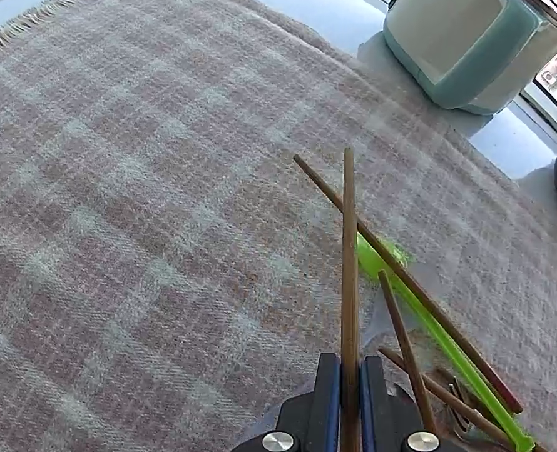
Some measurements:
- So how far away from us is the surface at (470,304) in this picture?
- 9.1 in
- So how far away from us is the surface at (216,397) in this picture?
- 6.3 in
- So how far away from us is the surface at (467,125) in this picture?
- 13.6 in
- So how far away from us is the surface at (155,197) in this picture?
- 7.8 in
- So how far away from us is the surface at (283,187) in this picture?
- 9.0 in
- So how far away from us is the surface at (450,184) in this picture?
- 11.3 in
